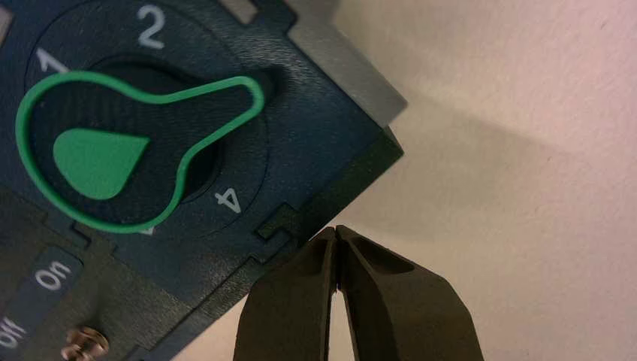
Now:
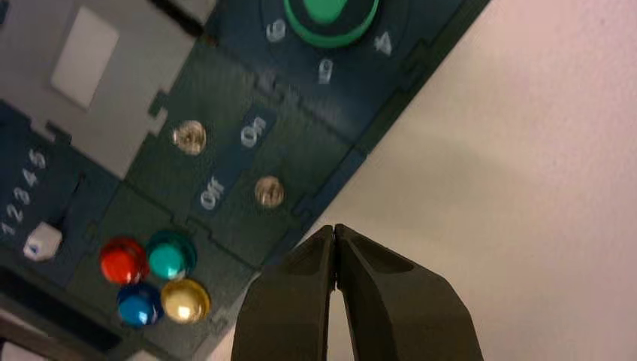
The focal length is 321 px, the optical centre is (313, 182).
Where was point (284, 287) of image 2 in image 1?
on the gripper
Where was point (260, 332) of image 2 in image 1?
on the gripper
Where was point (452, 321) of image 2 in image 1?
on the gripper
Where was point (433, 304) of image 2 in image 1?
on the gripper
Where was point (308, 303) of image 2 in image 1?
on the gripper
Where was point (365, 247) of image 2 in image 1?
on the gripper
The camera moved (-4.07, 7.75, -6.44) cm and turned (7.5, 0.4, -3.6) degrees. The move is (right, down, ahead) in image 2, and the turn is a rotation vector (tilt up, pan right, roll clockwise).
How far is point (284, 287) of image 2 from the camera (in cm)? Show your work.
Same point in image 1: it moves with the camera, so can't triangulate
Estimated depth ≈ 8.1 cm
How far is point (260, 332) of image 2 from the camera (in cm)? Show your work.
Same point in image 1: it moves with the camera, so can't triangulate
Estimated depth ≈ 7.0 cm
